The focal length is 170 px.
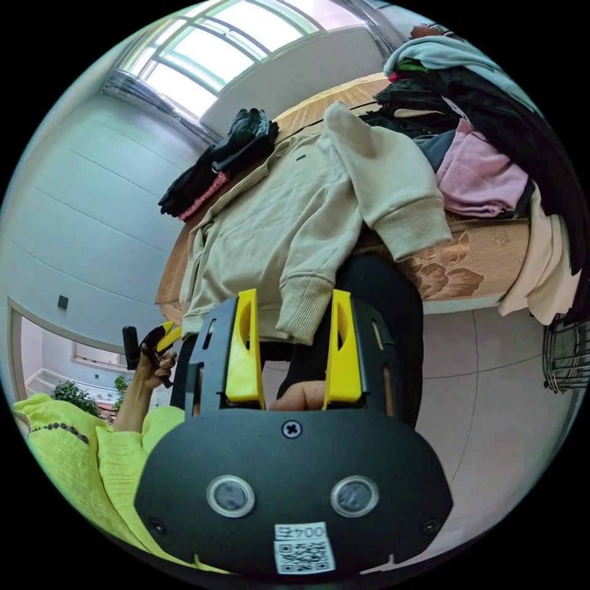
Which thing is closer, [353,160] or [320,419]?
[320,419]

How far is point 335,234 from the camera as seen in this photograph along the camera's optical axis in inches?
9.65

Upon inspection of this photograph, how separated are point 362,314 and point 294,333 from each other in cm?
10.8

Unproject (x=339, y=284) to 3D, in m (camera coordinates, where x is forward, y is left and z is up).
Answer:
(0.199, -0.051, 0.018)

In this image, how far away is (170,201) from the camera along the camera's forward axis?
2.684ft

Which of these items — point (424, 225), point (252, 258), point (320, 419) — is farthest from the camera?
point (252, 258)

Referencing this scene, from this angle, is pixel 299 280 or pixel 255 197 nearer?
pixel 299 280

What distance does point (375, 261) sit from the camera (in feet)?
0.636

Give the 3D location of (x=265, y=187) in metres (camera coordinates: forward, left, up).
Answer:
(0.480, 0.099, 0.361)

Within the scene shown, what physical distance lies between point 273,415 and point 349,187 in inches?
12.58

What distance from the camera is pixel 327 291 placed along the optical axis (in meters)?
0.194

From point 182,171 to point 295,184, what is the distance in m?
2.173

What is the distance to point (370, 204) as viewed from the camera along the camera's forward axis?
0.712 ft

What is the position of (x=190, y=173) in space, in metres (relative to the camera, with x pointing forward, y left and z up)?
(0.714, 0.610, 0.721)

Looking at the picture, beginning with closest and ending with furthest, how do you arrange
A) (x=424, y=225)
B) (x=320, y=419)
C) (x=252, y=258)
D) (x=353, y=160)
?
(x=320, y=419) → (x=424, y=225) → (x=353, y=160) → (x=252, y=258)

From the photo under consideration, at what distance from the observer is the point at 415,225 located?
169 mm

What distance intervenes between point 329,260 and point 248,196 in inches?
19.37

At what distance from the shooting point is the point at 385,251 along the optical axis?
218 mm

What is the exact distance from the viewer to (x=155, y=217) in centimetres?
128.1

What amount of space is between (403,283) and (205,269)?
0.509 meters

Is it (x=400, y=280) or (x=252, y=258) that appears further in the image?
(x=252, y=258)

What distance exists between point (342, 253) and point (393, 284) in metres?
0.075

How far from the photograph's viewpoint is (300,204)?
13.24 inches
